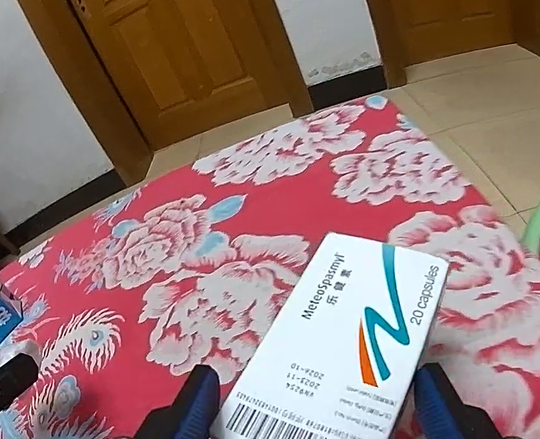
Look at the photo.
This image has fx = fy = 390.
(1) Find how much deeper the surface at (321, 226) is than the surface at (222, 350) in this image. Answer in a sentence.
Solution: The front-to-back separation from the surface at (222, 350) back to the surface at (321, 226) is 50 mm.
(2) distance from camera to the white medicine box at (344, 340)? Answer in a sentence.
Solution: Along the camera's viewing axis, the white medicine box at (344, 340) is 111 mm out.
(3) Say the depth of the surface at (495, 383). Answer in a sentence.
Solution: In this image, the depth of the surface at (495, 383) is roughly 144 mm.
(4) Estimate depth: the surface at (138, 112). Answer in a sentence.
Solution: In camera coordinates, the surface at (138, 112) has a depth of 1955 mm.
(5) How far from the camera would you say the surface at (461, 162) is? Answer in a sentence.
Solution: The surface at (461, 162) lies at roughly 1126 mm from the camera.
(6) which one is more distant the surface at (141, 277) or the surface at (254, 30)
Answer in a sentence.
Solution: In terms of distance to the camera, between the surface at (141, 277) and the surface at (254, 30) the larger belongs to the surface at (254, 30).
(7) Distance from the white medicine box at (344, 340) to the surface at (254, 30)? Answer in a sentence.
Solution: The segment joining the surface at (254, 30) and the white medicine box at (344, 340) has a length of 1802 mm.
